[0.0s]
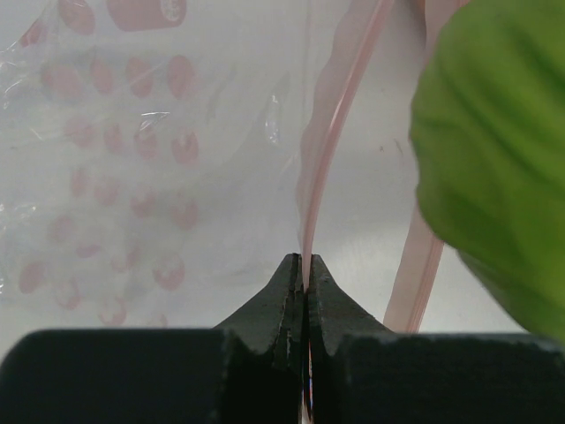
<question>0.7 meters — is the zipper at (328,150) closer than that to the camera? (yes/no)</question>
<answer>yes</answer>
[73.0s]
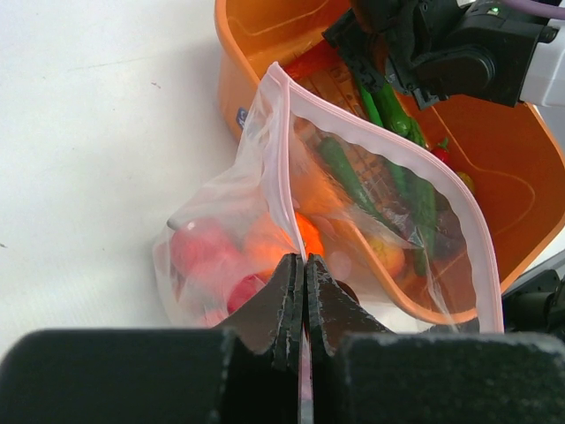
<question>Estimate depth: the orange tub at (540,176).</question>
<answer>roughly 0.411 meters</answer>
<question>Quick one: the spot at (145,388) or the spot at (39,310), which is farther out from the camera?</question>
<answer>the spot at (39,310)</answer>
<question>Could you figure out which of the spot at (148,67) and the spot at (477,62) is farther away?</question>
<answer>the spot at (148,67)</answer>
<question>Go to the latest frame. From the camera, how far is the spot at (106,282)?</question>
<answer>roughly 0.408 meters</answer>
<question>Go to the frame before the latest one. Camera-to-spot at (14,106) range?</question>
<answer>roughly 0.323 meters</answer>
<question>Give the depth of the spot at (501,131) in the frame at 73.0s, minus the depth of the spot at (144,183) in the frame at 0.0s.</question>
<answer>0.109 meters</answer>
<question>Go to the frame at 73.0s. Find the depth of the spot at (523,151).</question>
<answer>roughly 0.422 meters</answer>
